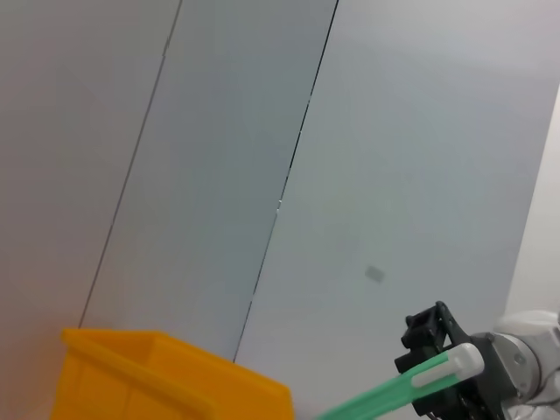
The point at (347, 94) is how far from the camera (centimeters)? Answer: around 96.8 centimeters
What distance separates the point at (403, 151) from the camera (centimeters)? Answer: around 91.6 centimeters
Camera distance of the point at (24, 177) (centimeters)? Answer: around 48.2 centimeters
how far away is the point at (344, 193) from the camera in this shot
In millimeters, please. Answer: around 938 millimeters
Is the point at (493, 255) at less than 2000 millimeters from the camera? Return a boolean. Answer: true
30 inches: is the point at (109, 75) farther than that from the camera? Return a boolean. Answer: false
